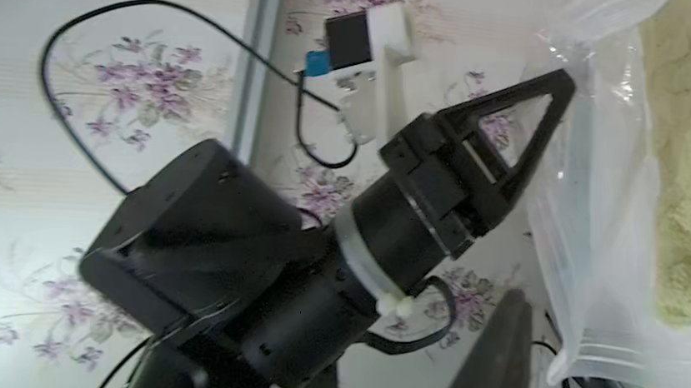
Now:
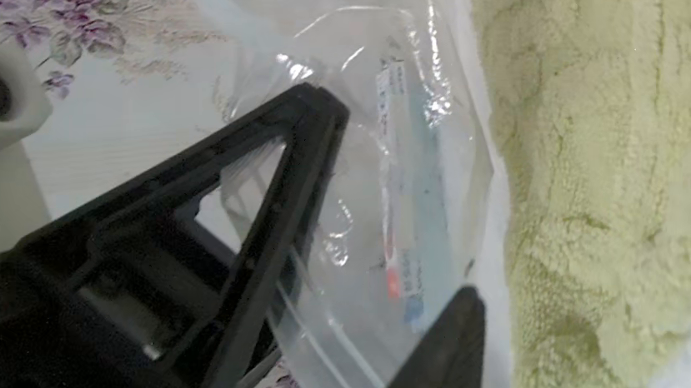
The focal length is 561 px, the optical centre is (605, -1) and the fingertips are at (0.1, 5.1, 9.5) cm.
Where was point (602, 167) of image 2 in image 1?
out of view
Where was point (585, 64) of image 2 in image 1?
out of view
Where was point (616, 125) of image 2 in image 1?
out of view
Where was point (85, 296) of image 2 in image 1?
[465, 145]
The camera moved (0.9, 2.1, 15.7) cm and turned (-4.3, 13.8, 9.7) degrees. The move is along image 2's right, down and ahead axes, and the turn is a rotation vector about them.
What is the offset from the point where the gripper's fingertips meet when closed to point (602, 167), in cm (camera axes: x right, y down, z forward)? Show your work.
In image 1: out of view, so can't triangulate
Depth by eye: about 17.2 cm
Right of the camera: about -0.1 cm
Down from the camera: about 4.8 cm
From the fingertips = (right, down, depth) - fingertips = (-0.1, 4.8, 17.2) - (0.1, 5.1, 9.5) = (-0.2, -0.3, 7.7) cm
Between the fingers? no
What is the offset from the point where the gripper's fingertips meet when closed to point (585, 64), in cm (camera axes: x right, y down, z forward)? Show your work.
In image 1: out of view, so can't triangulate
Depth by eye: about 18.1 cm
Right of the camera = (x - centre x) * depth / focal length = (585 - 605) * 18.1 / 561 = -0.6 cm
Down from the camera = (y - centre y) * depth / focal length = (64 - (-1)) * 18.1 / 561 = 2.1 cm
From the fingertips = (right, down, depth) - fingertips = (-0.6, 2.1, 18.1) - (0.1, 5.1, 9.5) = (-0.7, -3.0, 8.6) cm
Between the fingers? no
